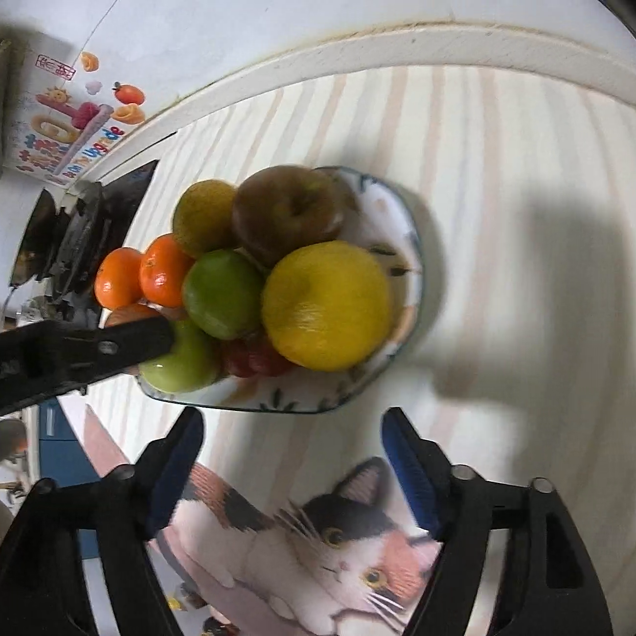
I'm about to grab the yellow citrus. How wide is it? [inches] 2.4 inches.
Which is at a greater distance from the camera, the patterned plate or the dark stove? The dark stove.
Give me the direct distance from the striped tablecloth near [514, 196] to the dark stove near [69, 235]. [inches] 29.3 inches.
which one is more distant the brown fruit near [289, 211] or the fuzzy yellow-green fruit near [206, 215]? The fuzzy yellow-green fruit.
